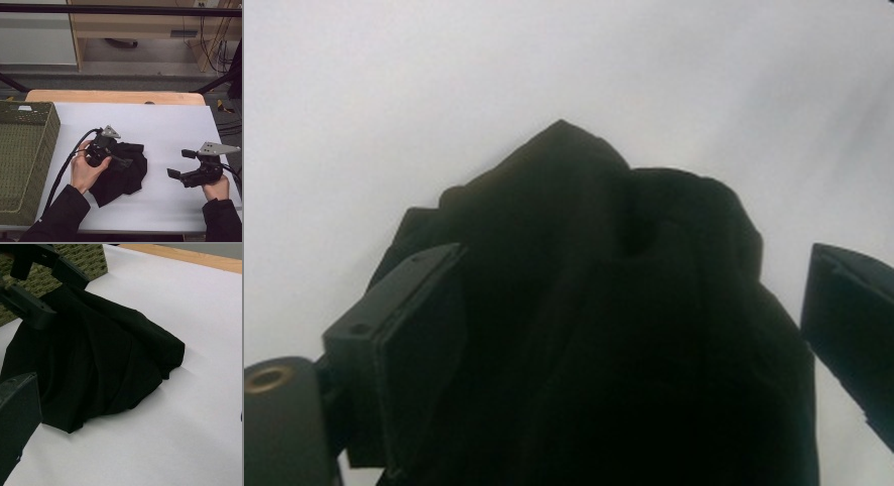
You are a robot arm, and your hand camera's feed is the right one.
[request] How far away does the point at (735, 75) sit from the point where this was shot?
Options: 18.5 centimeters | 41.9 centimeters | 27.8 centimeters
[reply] 27.8 centimeters
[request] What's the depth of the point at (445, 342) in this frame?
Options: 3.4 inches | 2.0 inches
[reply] 3.4 inches
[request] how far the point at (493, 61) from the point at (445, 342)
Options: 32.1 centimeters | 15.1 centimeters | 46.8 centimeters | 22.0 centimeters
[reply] 22.0 centimeters
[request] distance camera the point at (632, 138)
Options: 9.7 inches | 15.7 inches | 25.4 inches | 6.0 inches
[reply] 9.7 inches
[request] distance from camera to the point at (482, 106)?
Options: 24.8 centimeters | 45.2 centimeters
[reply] 24.8 centimeters
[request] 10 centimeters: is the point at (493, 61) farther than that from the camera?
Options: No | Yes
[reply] Yes
